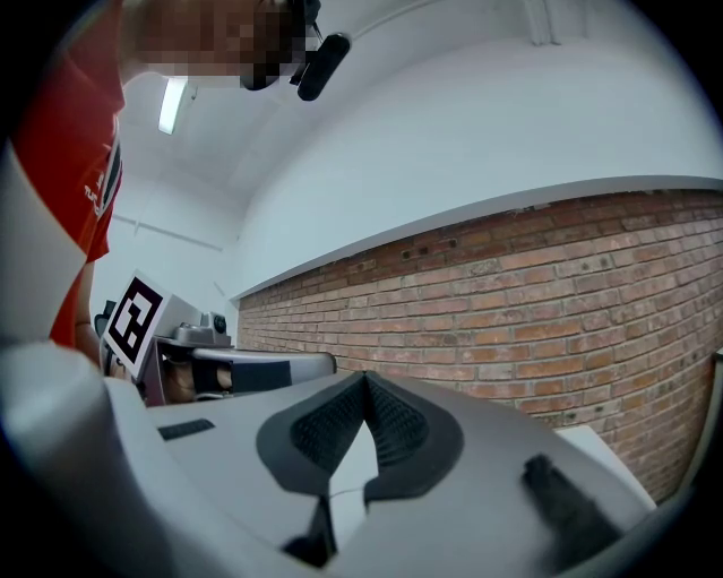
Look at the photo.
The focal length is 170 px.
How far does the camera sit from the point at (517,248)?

Roughly 0.445 m.

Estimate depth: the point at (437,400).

Roughly 0.064 m.

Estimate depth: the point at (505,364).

Roughly 0.413 m.

